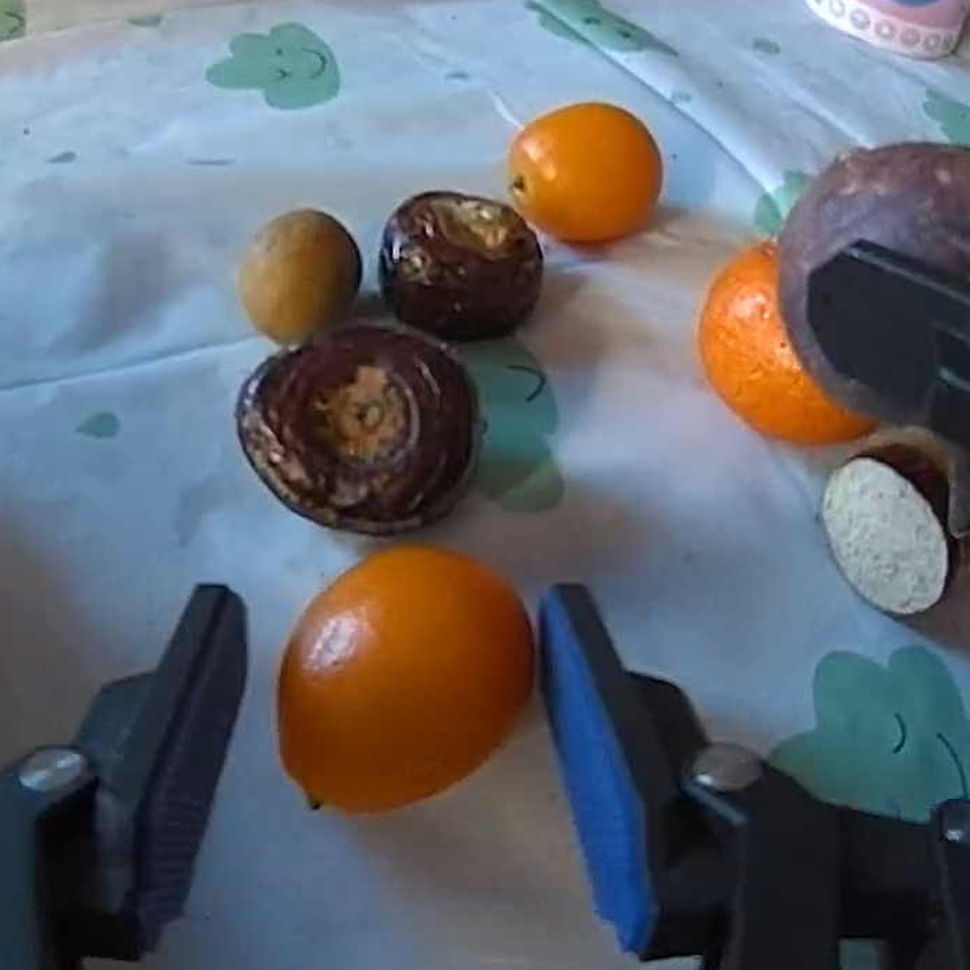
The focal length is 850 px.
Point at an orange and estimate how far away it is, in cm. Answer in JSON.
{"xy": [402, 677], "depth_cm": 10.0}
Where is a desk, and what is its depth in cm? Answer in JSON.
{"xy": [135, 110], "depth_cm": 25.2}
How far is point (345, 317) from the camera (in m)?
0.179
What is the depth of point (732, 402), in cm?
16.1
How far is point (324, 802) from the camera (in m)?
0.105
